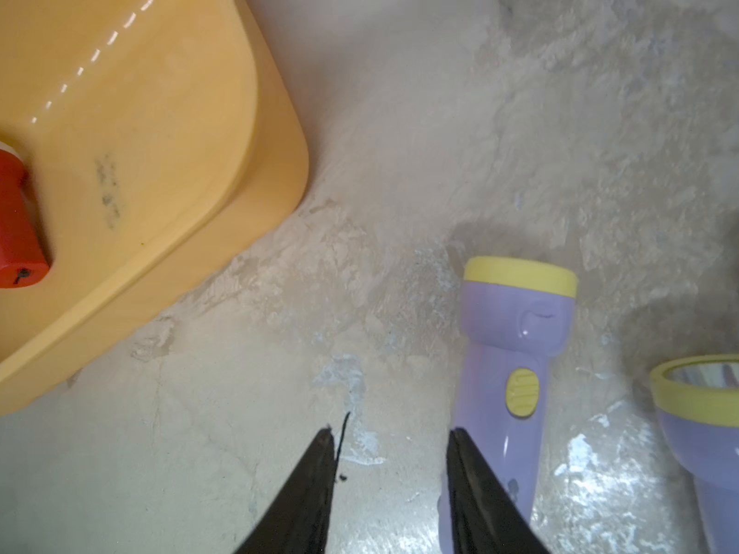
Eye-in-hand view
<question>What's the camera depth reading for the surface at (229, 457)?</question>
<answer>0.211 m.</answer>
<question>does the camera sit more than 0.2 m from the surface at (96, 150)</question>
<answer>Yes.</answer>
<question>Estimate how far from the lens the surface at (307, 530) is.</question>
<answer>0.070 m.</answer>
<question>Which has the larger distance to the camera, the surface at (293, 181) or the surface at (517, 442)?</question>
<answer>The surface at (293, 181).</answer>
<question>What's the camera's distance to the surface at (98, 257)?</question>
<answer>0.265 m.</answer>
